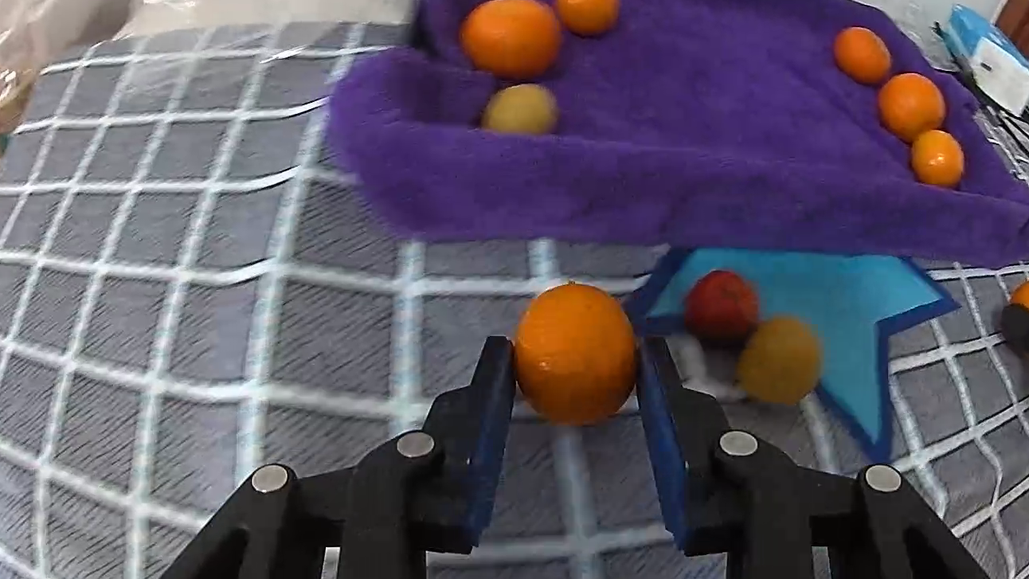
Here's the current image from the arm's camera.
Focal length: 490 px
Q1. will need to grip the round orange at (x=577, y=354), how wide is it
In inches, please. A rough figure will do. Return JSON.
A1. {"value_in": 1}

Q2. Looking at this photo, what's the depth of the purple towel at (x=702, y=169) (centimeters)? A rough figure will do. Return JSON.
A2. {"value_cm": 14}

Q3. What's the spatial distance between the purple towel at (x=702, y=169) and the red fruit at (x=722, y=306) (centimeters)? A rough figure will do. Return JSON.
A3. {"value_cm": 4}

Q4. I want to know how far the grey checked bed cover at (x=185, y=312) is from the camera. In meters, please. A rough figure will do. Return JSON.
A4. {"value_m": 0.12}

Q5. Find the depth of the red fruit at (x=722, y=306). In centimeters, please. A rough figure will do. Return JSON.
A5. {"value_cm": 14}

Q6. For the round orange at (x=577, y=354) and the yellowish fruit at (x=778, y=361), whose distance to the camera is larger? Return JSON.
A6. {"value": "yellowish fruit"}

